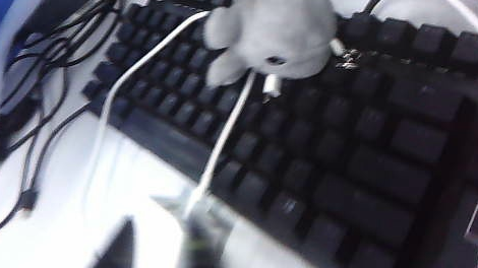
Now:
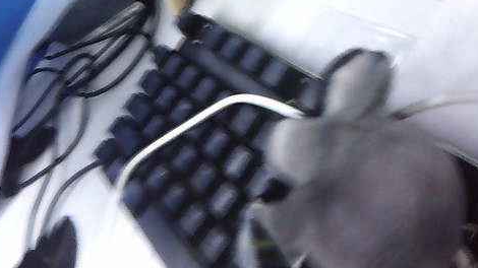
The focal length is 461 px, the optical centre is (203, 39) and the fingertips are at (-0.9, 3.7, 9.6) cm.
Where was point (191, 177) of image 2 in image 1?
[164, 79]
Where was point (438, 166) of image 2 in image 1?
out of view
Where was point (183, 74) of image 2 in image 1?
[152, 17]
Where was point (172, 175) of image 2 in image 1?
[149, 83]
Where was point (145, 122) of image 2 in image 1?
[124, 57]
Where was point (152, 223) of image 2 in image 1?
[136, 119]
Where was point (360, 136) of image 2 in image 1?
out of view
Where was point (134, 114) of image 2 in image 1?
[114, 56]
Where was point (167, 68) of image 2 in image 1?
[139, 17]
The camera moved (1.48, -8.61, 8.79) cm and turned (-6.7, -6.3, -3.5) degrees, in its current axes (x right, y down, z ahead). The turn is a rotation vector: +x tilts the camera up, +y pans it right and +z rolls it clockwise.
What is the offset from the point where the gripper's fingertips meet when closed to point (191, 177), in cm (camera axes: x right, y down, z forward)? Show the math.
Match in image 1: (164, 79)
Lens distortion: small
Without the rotation = (164, 79) rotated by (6.7, 6.3, 3.5) degrees = (214, 24)
Parallax in y = 24 - 177 = -153 px
Pixels from centre = 24 - 39 = -15 px
Depth = (focal length * move down - pixels from centre * move ahead) / parallax = (461 * (-8.61) - (-15) * 8.79) / (-153) = (-3969.21 - (-131.85)) / (-153) = -3837.36 / (-153) = 25.1 cm
Right of the camera = (x - centre x) * depth / focal length = (191 - 203) * 25.1 / 461 = -0.7 cm
Down from the camera = (y - centre y) * depth / focal length = (177 - 39) * 25.1 / 461 = 7.5 cm
Offset = (right, down, depth) - fingertips = (-0.7, 7.5, 25.1) - (-0.9, 3.7, 9.6) = (0.2, 3.8, 15.5) cm
Would closing now pinch that exact spot? no
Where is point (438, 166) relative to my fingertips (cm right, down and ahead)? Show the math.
Match in image 1: out of view, so can't triangulate
Depth by eye ≈ 14.0 cm
Right of the camera = (x - centre x) * depth / focal length = (438 - 203) * 14.0 / 461 = 7.1 cm
Down from the camera = (y - centre y) * depth / focal length = (166 - 39) * 14.0 / 461 = 3.9 cm
Offset = (right, down, depth) - fingertips = (7.1, 3.9, 14.0) - (-0.9, 3.7, 9.6) = (8.0, 0.2, 4.4) cm
Would closing now pinch that exact spot? no
